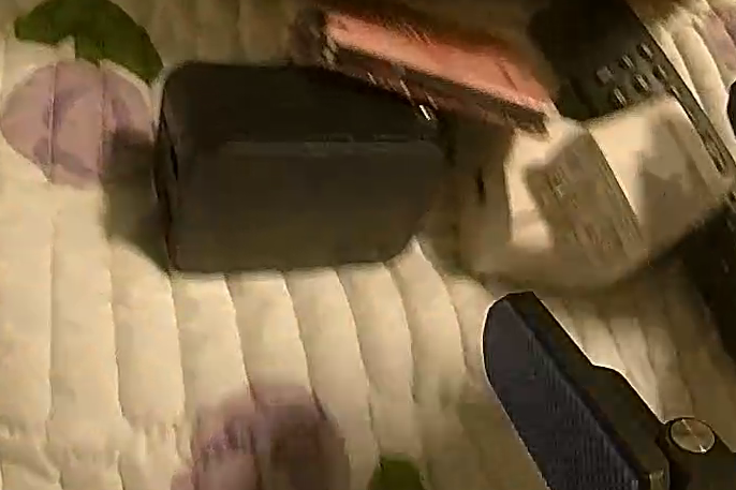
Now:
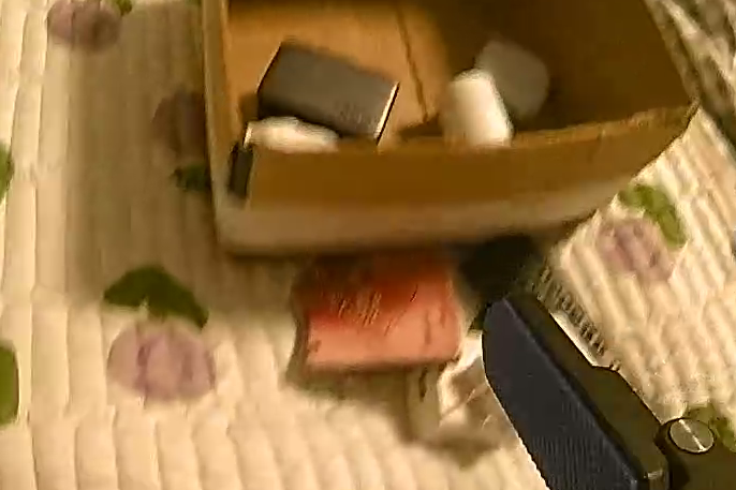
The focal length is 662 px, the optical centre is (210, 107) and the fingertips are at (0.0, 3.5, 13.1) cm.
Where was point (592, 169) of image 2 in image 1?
out of view
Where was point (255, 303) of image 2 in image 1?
[237, 50]
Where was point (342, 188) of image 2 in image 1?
out of view
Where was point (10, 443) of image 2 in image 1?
out of view
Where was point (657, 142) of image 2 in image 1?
out of view
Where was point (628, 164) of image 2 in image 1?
out of view
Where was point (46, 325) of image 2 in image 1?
out of view
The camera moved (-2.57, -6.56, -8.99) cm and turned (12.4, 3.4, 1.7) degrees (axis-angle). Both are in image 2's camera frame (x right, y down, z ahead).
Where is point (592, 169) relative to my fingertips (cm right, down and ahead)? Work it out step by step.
Match in image 1: out of view, so can't triangulate
Estimated depth ~ 26.3 cm
Right of the camera ~ 17.3 cm
Down from the camera ~ 2.8 cm
From the fingertips = (right, down, depth) - fingertips = (17.3, 2.8, 26.3) - (0.0, 3.5, 13.1) = (17.3, -0.7, 13.2) cm
Between the fingers? no
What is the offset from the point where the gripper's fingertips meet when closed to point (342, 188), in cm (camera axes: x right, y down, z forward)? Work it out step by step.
Match in image 1: out of view, so can't triangulate
Estimated depth ~ 25.2 cm
Right of the camera = (x - centre x) * depth / focal length = (342 - 210) * 25.2 / 662 = 5.0 cm
Down from the camera = (y - centre y) * depth / focal length = (188 - 107) * 25.2 / 662 = 3.1 cm
From the fingertips = (right, down, depth) - fingertips = (5.0, 3.1, 25.2) - (0.0, 3.5, 13.1) = (5.0, -0.4, 12.1) cm
Between the fingers? no
